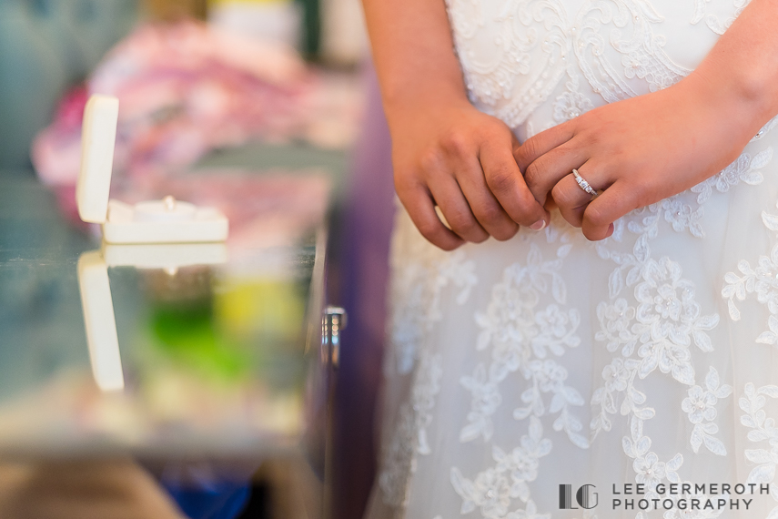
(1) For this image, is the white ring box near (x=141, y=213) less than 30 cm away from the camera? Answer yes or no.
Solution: no
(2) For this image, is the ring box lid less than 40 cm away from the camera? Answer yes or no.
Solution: no
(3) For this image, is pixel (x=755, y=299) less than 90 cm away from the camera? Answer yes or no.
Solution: yes
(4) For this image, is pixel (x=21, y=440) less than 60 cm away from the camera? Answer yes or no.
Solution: yes
